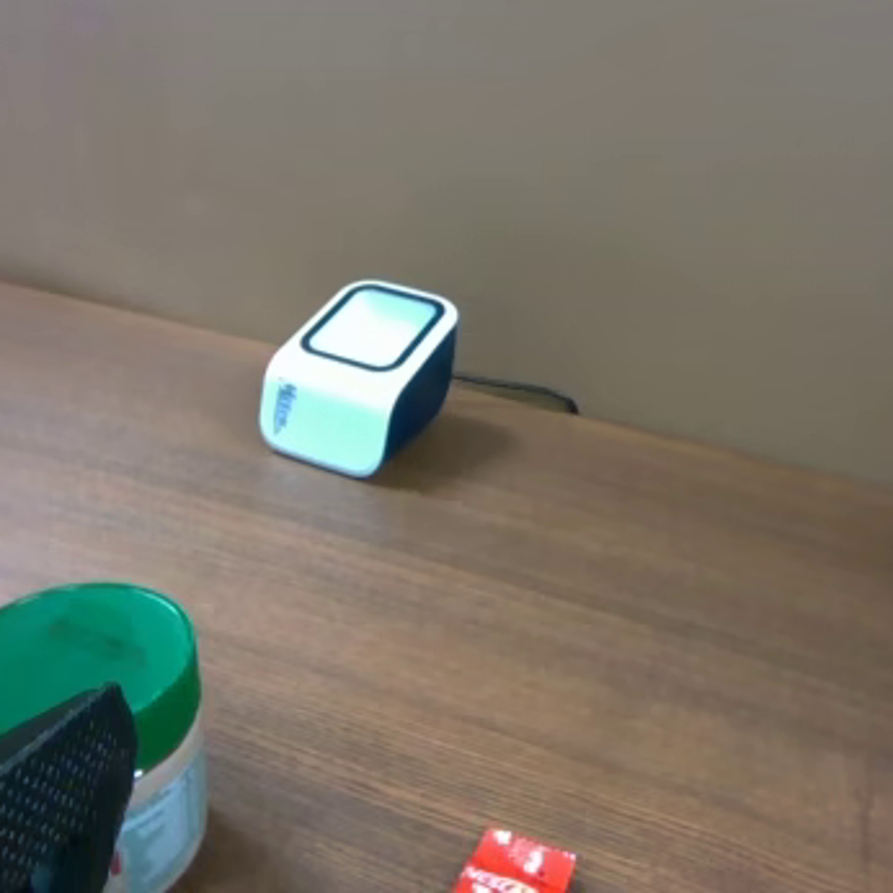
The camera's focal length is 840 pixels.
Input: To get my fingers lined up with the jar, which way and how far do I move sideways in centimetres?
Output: left 13.5
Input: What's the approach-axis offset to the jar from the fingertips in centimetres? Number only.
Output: 12.6
